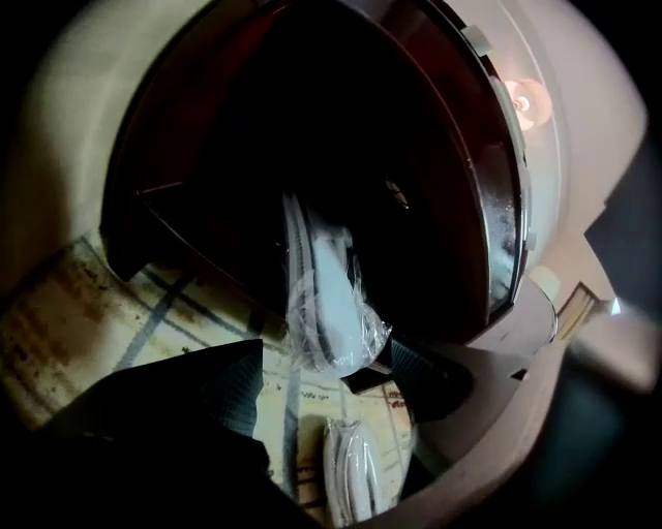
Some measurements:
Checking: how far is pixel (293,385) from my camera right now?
About 20.1 centimetres.

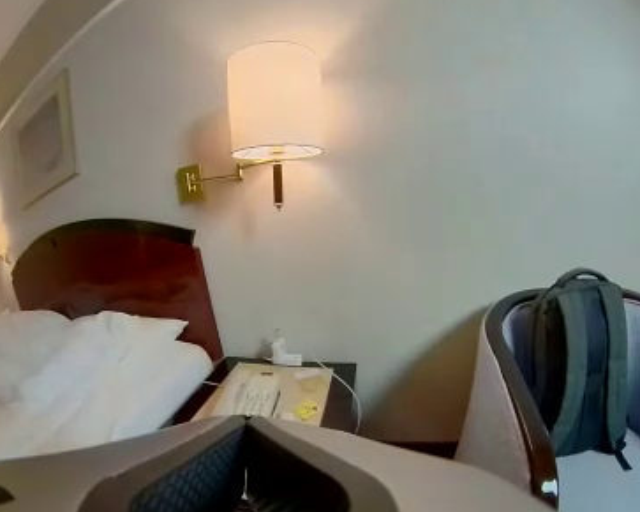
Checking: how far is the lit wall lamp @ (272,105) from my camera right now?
About 56.1 centimetres.

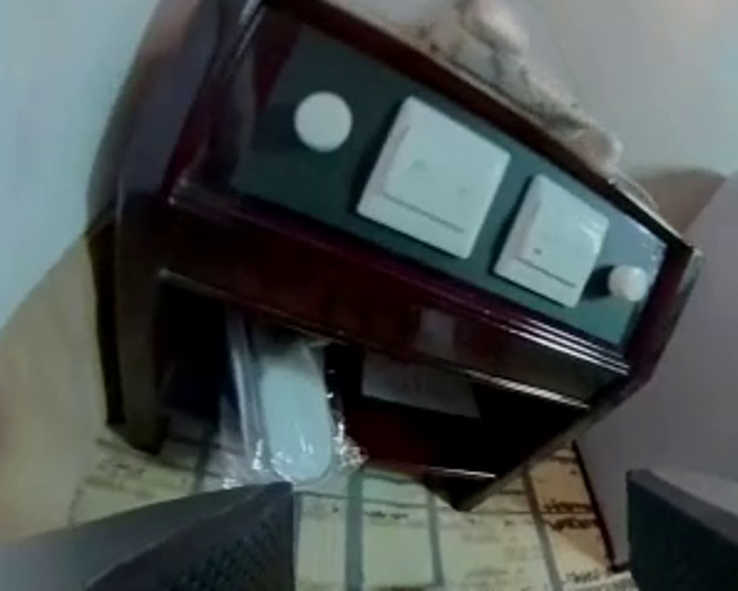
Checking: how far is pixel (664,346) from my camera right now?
About 32.7 centimetres.

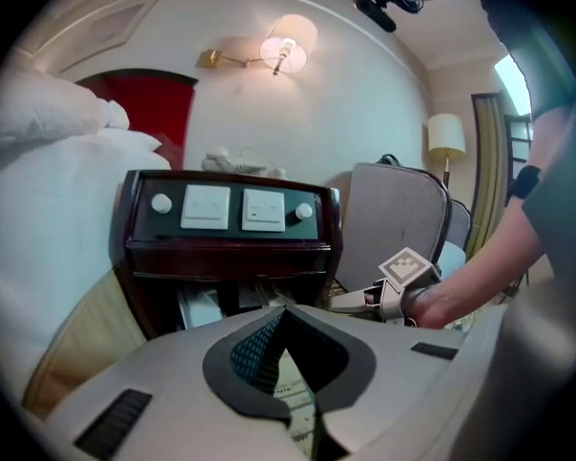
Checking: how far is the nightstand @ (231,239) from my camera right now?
About 26.8 centimetres.

